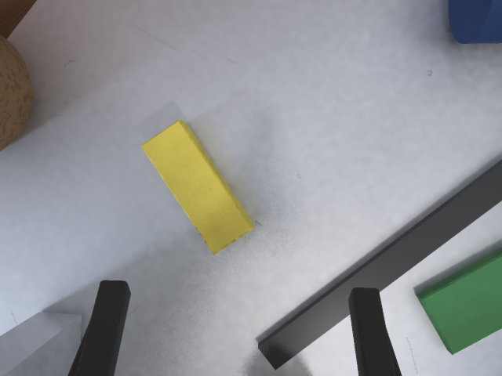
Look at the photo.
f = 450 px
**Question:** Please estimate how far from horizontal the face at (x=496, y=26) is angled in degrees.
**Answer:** 61°.

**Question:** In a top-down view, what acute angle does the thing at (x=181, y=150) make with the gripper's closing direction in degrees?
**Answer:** 54°.

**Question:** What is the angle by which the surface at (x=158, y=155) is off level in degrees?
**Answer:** 0°.

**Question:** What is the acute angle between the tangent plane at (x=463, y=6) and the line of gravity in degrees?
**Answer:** 0°.

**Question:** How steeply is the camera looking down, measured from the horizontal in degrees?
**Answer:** 87°.

